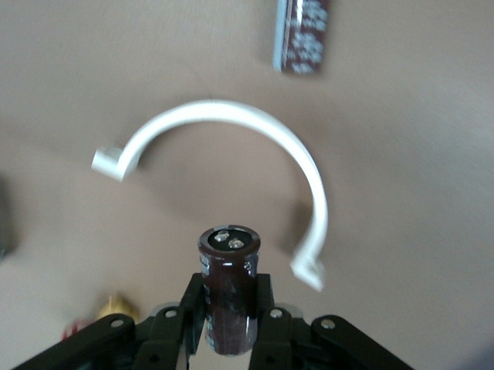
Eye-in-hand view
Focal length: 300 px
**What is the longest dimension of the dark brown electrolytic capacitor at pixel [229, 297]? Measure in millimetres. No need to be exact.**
66 mm, roughly.

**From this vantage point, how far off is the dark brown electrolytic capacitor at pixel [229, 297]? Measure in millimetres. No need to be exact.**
Estimated at 141 mm.

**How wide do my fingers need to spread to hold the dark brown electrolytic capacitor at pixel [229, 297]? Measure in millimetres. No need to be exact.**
I'd put it at 25 mm.

